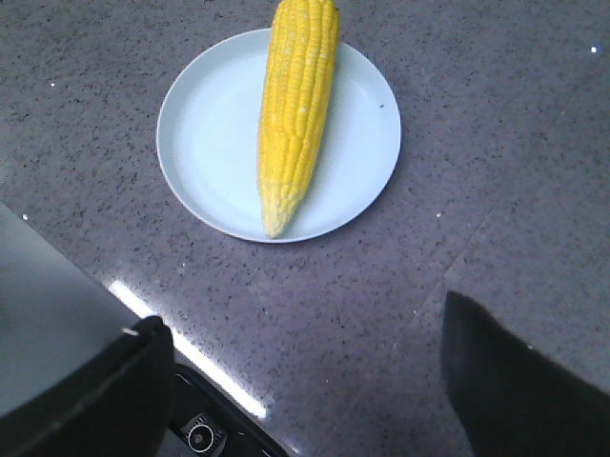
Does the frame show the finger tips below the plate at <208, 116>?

Yes.

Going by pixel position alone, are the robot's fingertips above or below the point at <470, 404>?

The robot's fingertips appear above the point at <470, 404> in the picture.

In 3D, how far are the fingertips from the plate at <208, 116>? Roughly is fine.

My estimate: 30 centimeters.

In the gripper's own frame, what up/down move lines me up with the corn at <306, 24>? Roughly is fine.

Shift 8 centimeters up.

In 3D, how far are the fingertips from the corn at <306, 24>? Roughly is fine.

My estimate: 28 centimeters.

